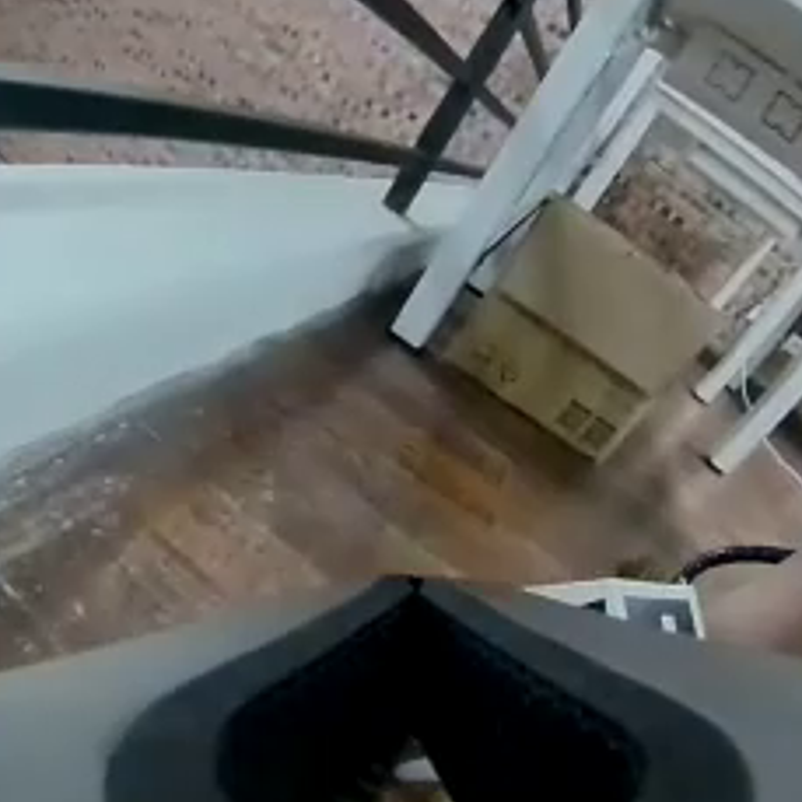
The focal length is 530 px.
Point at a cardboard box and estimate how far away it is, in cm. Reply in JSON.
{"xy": [583, 327], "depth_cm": 71.4}
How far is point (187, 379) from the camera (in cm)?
48.7
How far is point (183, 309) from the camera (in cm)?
46.1
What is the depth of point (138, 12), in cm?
281.7
